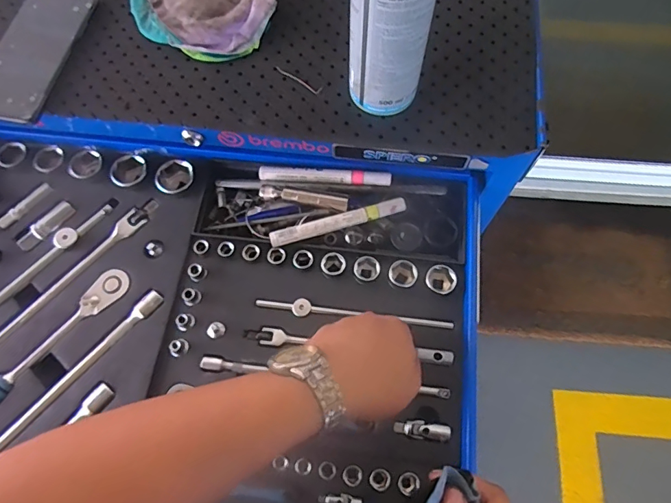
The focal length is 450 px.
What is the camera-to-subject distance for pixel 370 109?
1.406 feet

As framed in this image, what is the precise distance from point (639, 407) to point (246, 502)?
1.233m

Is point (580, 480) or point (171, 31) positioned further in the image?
point (580, 480)

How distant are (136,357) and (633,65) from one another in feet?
5.433

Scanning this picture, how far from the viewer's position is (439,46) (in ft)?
1.503

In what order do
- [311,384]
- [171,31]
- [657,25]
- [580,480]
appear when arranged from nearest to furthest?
[311,384]
[171,31]
[580,480]
[657,25]

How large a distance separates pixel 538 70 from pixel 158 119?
0.370 m

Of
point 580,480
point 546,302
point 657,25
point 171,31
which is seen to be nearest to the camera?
point 171,31

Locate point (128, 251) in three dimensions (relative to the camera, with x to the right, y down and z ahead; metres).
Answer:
(-0.218, 0.000, 0.478)

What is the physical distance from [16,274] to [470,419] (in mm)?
473

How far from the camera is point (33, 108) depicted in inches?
17.22

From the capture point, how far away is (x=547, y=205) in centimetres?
140.5

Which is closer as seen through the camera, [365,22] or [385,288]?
[365,22]

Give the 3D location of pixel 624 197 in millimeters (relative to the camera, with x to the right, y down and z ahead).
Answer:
(864, -161, 1354)

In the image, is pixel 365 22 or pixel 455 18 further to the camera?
pixel 455 18

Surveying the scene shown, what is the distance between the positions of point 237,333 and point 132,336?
0.104 metres

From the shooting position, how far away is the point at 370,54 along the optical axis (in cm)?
36.7

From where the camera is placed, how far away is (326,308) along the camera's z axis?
45.4cm

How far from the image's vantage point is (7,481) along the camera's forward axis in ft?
0.801

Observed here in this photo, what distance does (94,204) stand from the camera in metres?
0.492

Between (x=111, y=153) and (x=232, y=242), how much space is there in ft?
0.594

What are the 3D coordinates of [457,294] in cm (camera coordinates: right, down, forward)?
(12.0, 4.2, 44.5)

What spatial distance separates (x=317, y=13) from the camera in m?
0.476
